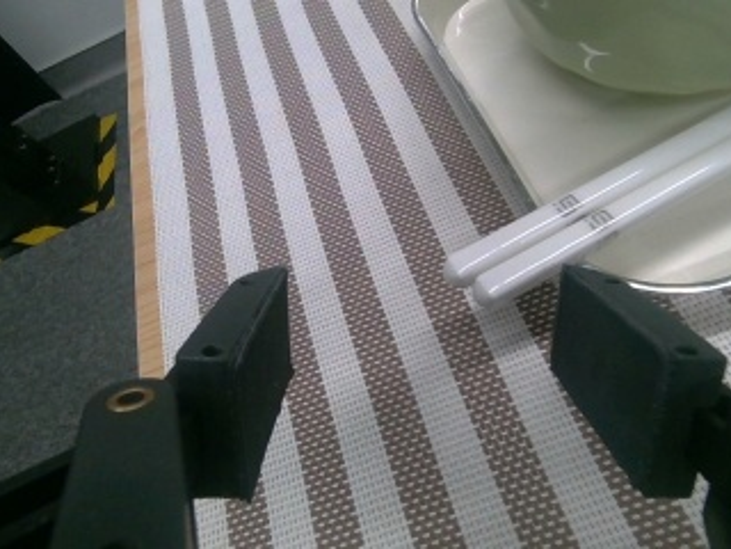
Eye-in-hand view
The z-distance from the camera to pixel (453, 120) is 168mm.
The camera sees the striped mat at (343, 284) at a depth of 150mm.
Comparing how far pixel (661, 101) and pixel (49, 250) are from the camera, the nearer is pixel (661, 101).
